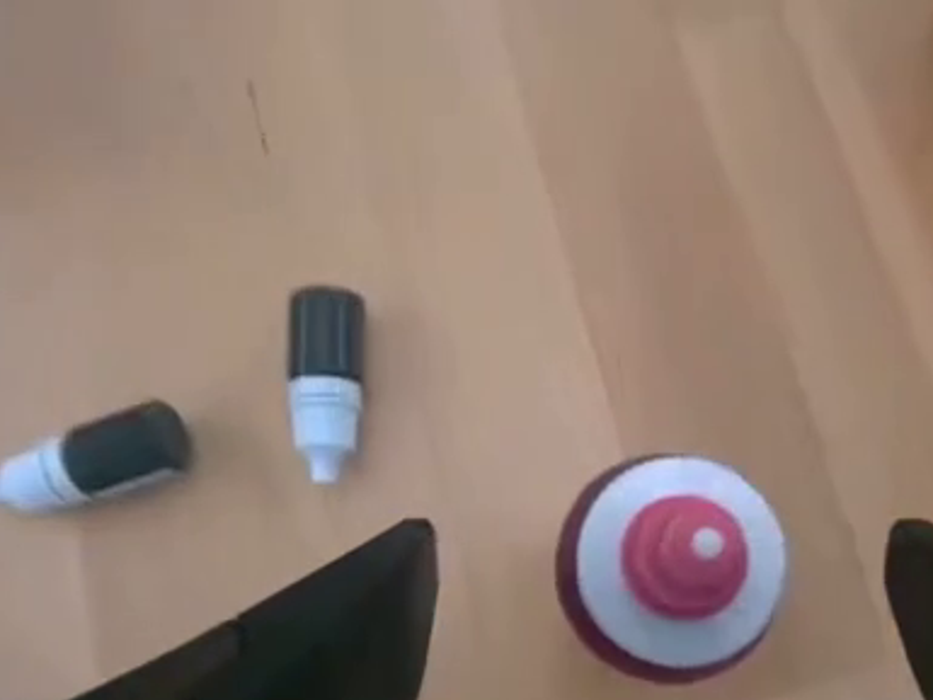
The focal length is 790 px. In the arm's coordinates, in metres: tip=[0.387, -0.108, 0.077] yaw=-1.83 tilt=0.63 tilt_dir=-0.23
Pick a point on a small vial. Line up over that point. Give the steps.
Small vial: at (122, 451)
Spot straight below the gripper: (629, 606)
Error right in the image ≈ -0.121 m
Error up in the image ≈ 0.035 m
Image right, in the arm's axes = (cos(yaw), sin(yaw)) = (cos(-1.83), sin(-1.83)) = (-0.256, -0.967)
Image up, in the arm's axes = (-sin(yaw), cos(yaw)) = (0.967, -0.256)
Move = error right × image right + error up × image up = -0.121 × (-0.256, -0.967) + 0.035 × (0.967, -0.256) = (0.065, 0.108) m
Target = tip + move = (0.387, -0.108) + (0.065, 0.108) = (0.452, 0.000) m
Length of the move = √(0.065² + 0.108²) = 0.126 m
Lined up before moving (within 0.02 m)? 0.126 ≥ 0.02, so no
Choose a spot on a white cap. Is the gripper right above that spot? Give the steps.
White cap: at (321, 396)
Spot straight below the gripper: (629, 606)
Error right in the image ≈ -0.073 m
Error up in the image ≈ 0.049 m
Image right, in the arm's axes = (cos(yaw), sin(yaw)) = (cos(-1.83), sin(-1.83)) = (-0.256, -0.967)
Image up, in the arm's axes = (-sin(yaw), cos(yaw)) = (0.967, -0.256)
Move = error right × image right + error up × image up = -0.073 × (-0.256, -0.967) + 0.049 × (0.967, -0.256) = (0.066, 0.058) m
Target = tip + move = (0.387, -0.108) + (0.066, 0.058) = (0.453, -0.050) m
Length of the move = √(0.066² + 0.058²) = 0.088 m
Lined up (within 0.02 m)? 0.088 ≥ 0.02, so no
